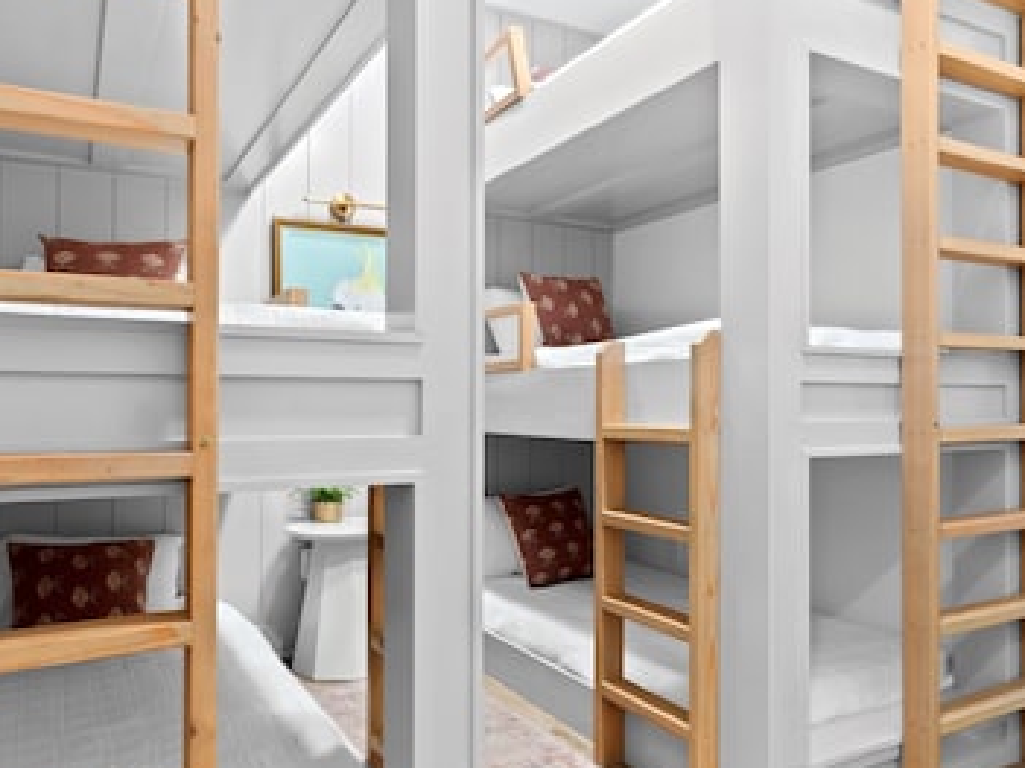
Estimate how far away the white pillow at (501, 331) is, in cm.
307.6
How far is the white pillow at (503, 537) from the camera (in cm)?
372.9
